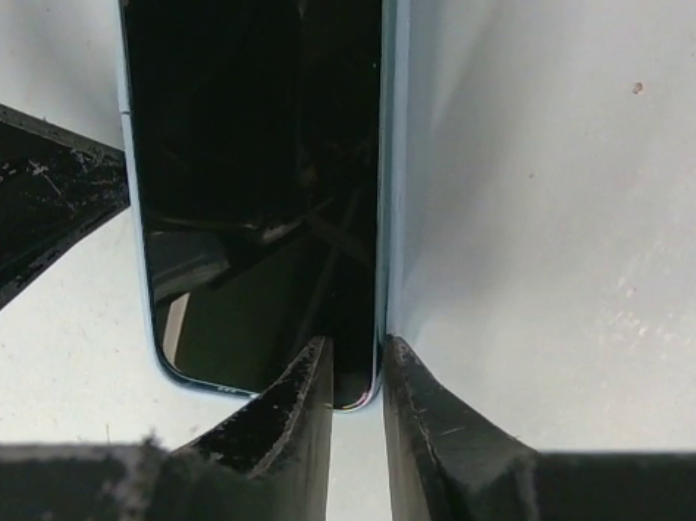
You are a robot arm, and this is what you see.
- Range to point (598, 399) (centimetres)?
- 15.2 cm
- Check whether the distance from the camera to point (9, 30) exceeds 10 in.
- no
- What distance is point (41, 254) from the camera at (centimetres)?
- 14.3 cm
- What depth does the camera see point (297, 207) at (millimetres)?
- 151 mm
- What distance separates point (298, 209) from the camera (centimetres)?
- 15.1 cm
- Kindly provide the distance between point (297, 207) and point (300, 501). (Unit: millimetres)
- 87 mm
